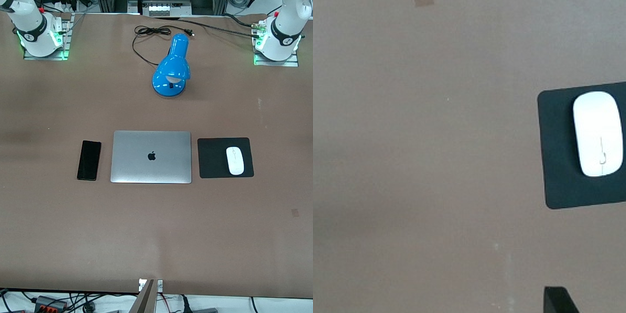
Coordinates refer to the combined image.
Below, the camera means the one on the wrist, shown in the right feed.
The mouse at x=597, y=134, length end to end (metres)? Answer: 0.112m
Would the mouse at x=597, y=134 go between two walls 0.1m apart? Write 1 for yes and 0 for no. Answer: 1
